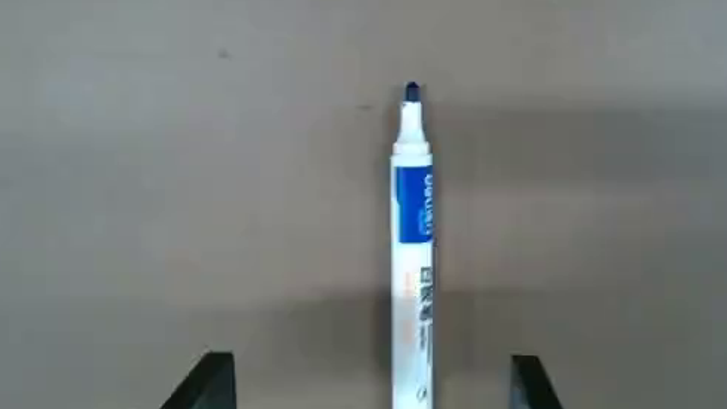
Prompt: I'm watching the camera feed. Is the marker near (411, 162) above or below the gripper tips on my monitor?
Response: Above

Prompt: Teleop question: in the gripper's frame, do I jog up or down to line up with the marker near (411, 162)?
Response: Up

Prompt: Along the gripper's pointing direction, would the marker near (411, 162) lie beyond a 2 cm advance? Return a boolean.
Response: True

